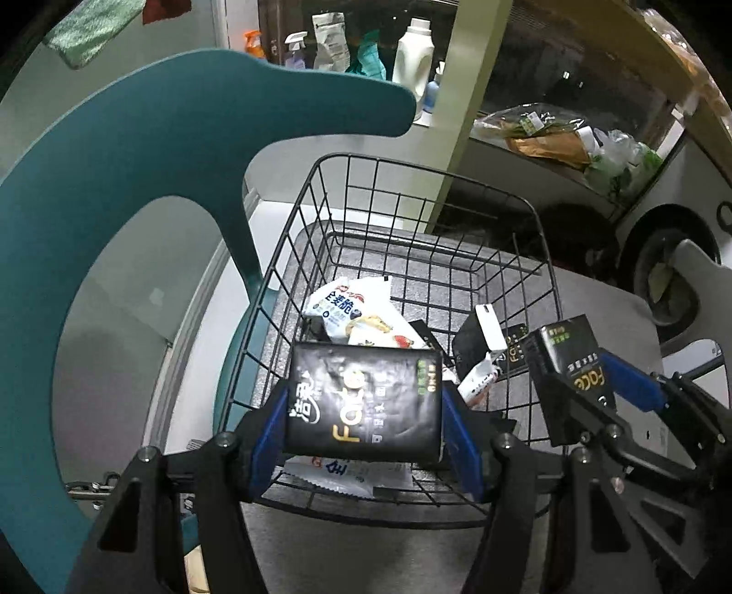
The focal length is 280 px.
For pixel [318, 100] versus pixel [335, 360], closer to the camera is pixel [335, 360].
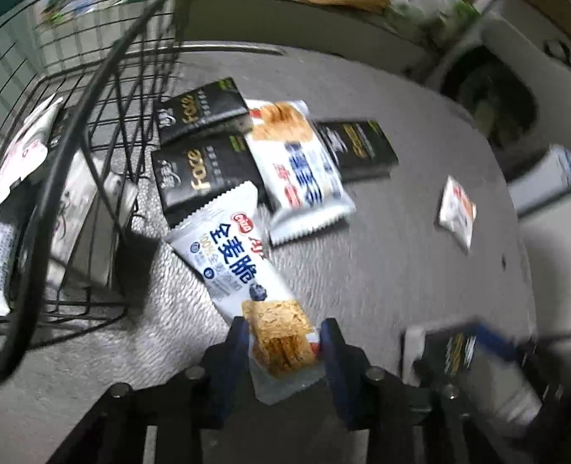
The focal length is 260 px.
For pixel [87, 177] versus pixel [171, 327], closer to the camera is pixel [87, 177].
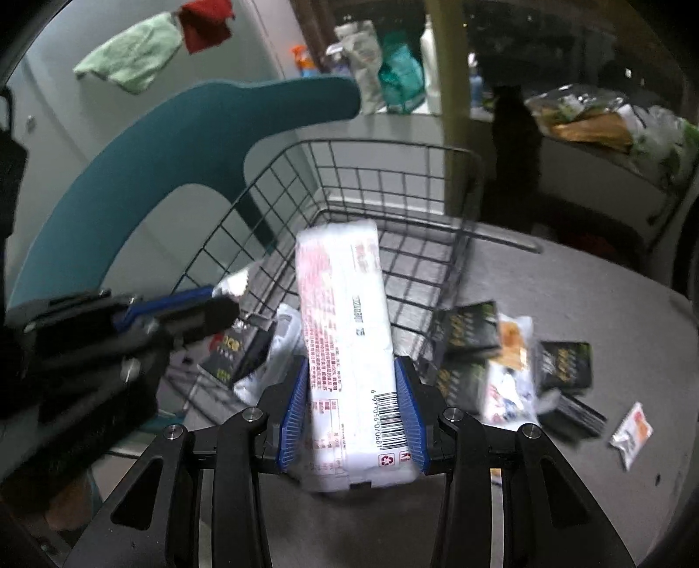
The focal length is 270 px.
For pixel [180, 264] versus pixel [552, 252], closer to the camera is pixel [552, 252].
